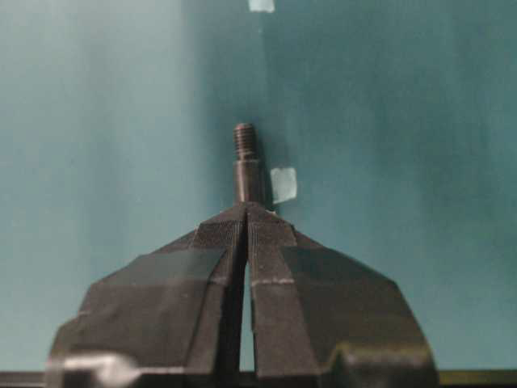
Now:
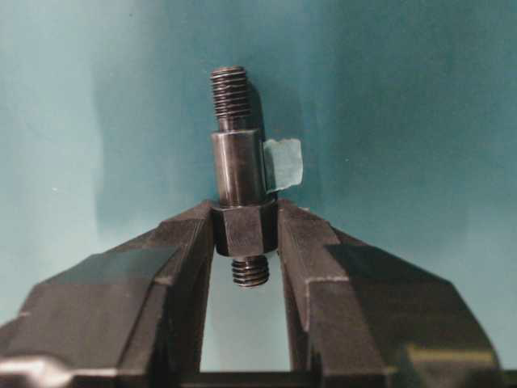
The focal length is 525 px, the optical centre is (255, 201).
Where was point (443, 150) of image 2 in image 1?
[385, 172]
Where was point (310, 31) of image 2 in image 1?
[296, 103]
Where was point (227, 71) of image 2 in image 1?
[243, 125]
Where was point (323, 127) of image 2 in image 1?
[308, 160]
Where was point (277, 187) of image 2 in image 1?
[280, 199]
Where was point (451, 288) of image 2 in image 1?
on the gripper
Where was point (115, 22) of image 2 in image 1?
[180, 102]
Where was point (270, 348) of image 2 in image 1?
hidden
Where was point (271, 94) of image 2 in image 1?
[274, 141]
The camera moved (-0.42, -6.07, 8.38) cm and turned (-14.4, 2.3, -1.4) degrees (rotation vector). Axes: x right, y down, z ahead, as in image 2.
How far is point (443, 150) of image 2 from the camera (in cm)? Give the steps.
In image 1: (385, 172)
Lens distortion: small
With the camera's turn undone = (385, 172) rotated by (14.4, -2.3, 1.4) degrees = (371, 39)
Shift in y = 39 − 150 = -111 px
Pixels from centre = 39 − 201 = -162 px
Depth = (focal length × move down − pixels from centre × move ahead) ÷ shift = (525 × (-6.07) − (-162) × 8.38) ÷ (-111) = (-3186.75 − (-1357.56)) ÷ (-111) = -1829.19 ÷ (-111) = 16.5 cm
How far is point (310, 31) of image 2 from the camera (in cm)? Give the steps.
In image 1: (296, 103)
Lens distortion: small
With the camera's turn undone = (296, 103) rotated by (14.4, -2.3, 1.4) degrees = (282, -42)
Shift in y = -42 − 31 = -73 px
Pixels from centre = -42 − 201 = -243 px
Depth = (focal length × move down − pixels from centre × move ahead) ÷ shift = (525 × (-6.07) − (-243) × 8.38) ÷ (-73) = (-3186.75 − (-2036.34)) ÷ (-73) = -1150.41 ÷ (-73) = 15.8 cm
